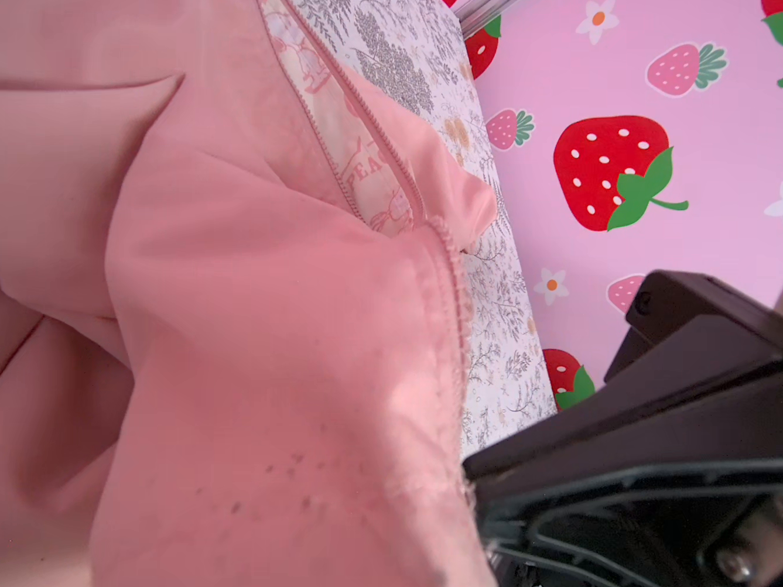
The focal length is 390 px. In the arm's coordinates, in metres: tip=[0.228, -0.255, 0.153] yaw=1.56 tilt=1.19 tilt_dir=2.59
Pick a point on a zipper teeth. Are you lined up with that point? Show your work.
Zipper teeth: pixel (374, 122)
Going straight down, the gripper lands at: (419, 554)
Error right in the picture: about 0.043 m (measured parallel to the ground, though from here the point appears left of the landing spot)
Error up in the picture: about 0.239 m
Picture right, in the arm's axes = (cos(yaw), sin(yaw)) = (cos(1.56), sin(1.56)) = (0.011, 1.000)
Picture up, in the arm's axes = (-sin(yaw), cos(yaw)) = (-1.000, 0.011)
Move = error right * picture right + error up * picture up = 0.043 * (0.011, 1.000) + 0.239 * (-1.000, 0.011) = (-0.239, 0.046) m
Target = tip + move = (0.228, -0.255) + (-0.239, 0.046) = (-0.011, -0.209) m
Length of the move = sqrt((-0.239)^2 + 0.046^2) = 0.243 m
Lined up (within 0.02 m)? 0.243 >= 0.02, so no
